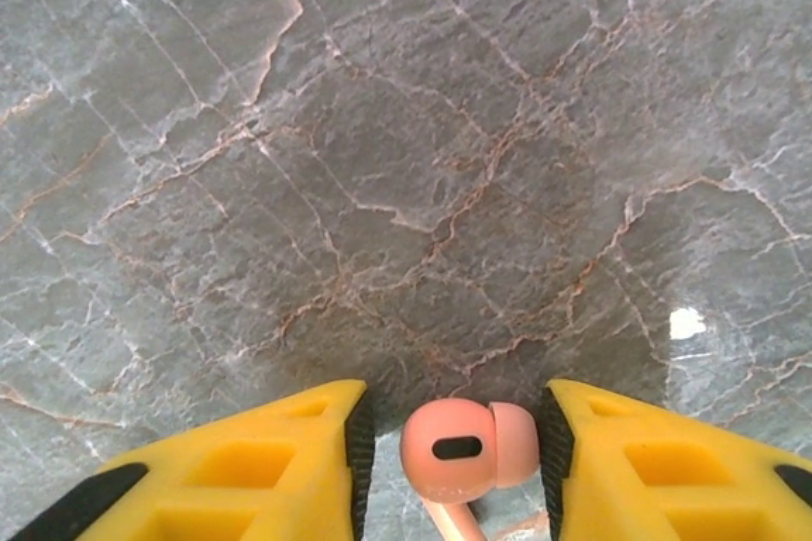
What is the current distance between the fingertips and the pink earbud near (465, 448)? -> The pink earbud near (465, 448) lies roughly 0.9 centimeters from the fingertips.
